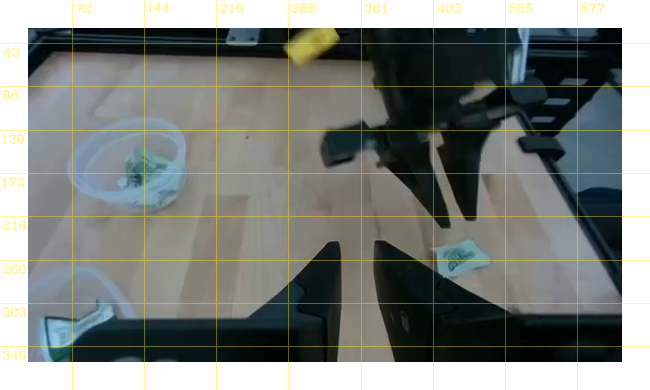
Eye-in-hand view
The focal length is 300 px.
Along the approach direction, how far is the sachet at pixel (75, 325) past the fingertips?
approximately 9.9cm

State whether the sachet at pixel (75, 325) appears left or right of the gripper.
left

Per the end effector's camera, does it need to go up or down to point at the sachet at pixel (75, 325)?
down

